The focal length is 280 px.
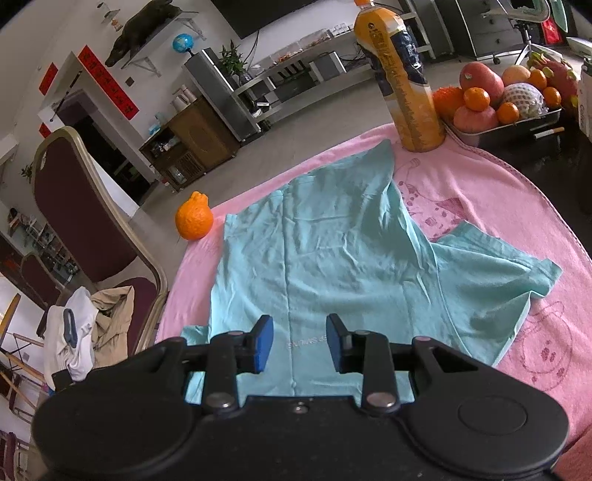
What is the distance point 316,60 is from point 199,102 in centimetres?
101.7

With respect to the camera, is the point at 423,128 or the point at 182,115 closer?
the point at 423,128

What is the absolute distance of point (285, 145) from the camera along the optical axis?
1861 millimetres

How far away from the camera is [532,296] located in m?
0.20

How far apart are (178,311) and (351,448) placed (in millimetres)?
539

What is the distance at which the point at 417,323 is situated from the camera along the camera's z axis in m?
0.26

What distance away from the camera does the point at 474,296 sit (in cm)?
24.2

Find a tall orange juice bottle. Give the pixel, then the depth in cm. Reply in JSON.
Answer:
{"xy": [401, 81], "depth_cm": 34.7}

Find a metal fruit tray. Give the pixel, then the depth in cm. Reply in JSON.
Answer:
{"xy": [511, 128], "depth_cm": 31.6}

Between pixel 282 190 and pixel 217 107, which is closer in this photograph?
pixel 282 190

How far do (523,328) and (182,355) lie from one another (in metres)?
0.28

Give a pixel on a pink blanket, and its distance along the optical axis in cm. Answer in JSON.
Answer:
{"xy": [481, 192], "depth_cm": 32.0}

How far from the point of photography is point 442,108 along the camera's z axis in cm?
39.0

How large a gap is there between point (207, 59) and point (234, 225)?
200.5 centimetres

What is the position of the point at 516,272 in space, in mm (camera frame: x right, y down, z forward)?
(221, 17, 220)

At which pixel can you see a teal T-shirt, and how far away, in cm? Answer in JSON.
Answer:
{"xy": [332, 252], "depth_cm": 39.5}

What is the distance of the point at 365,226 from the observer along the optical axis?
39.0 cm

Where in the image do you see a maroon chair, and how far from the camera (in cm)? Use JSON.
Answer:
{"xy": [84, 207], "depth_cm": 54.1}

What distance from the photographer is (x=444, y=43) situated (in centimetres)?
149.0

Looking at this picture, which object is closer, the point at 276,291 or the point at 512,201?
the point at 512,201

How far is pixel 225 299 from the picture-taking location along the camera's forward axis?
1.435 feet

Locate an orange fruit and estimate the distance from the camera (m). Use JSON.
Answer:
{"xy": [194, 218], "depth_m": 0.607}

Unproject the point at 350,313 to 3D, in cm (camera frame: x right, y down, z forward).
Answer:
(5.8, 6.8, 31.5)
